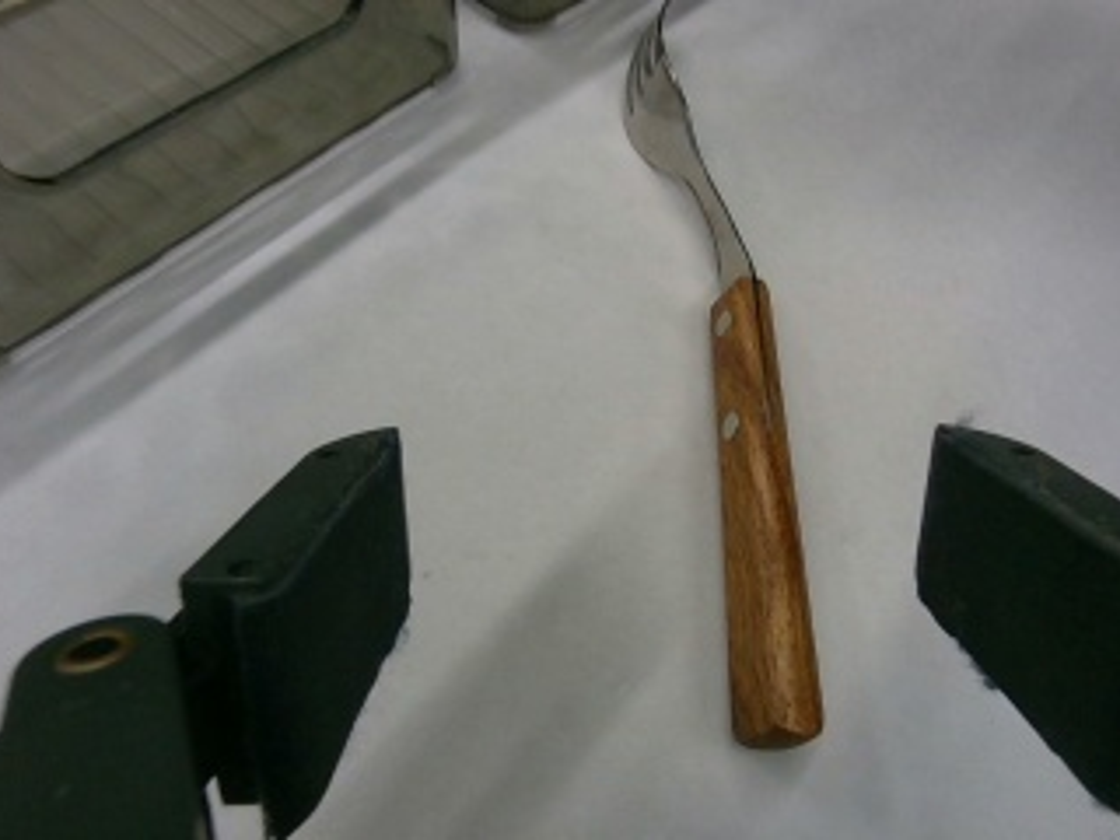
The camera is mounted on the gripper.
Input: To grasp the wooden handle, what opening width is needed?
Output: 1.4 centimetres wide.
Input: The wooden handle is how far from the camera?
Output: Maybe 13.0 centimetres.
